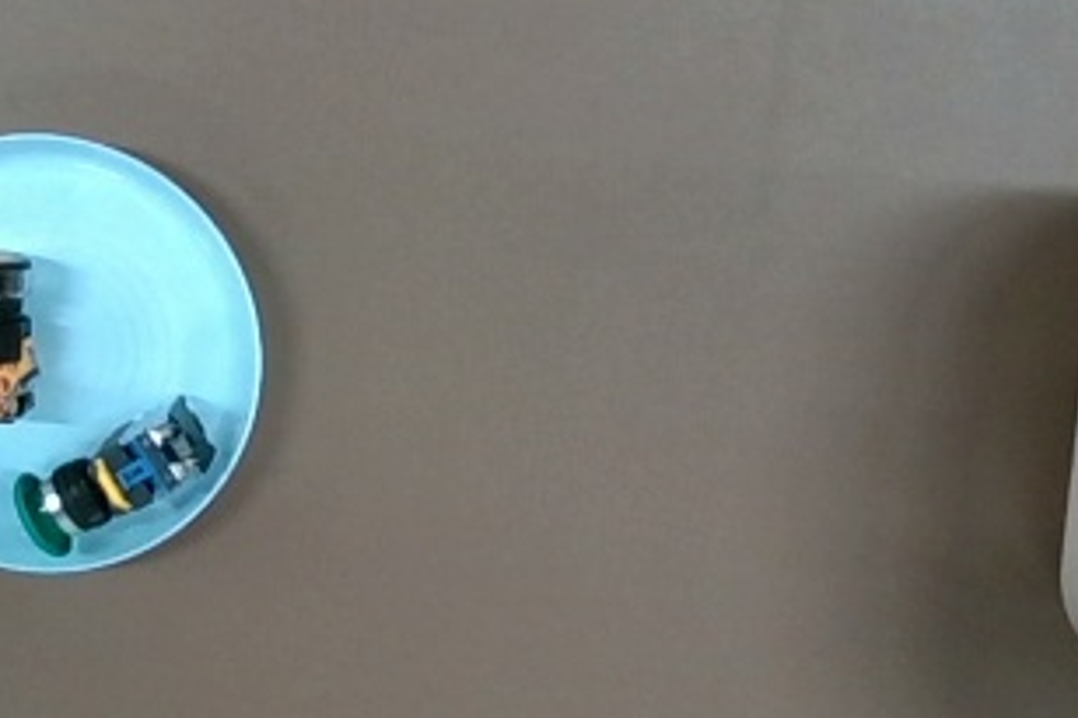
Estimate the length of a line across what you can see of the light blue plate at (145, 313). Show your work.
Real size ≈ 18.3 cm
Edges: (42, 134), (42, 572)
Apparent size = 572 - 134 = 438 px
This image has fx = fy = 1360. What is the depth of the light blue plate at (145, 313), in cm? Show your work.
Distance = focal length * real size / apparent size = 1360 * 18.3 / 438 = 56.8 cm
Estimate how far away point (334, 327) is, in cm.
57.3
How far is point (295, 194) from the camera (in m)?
0.566
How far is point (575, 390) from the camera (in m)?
0.572
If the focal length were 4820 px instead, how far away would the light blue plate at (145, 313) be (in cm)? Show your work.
Distance = focal length * real size / apparent size = 4820 * 18.3 / 438 = 201.4 cm
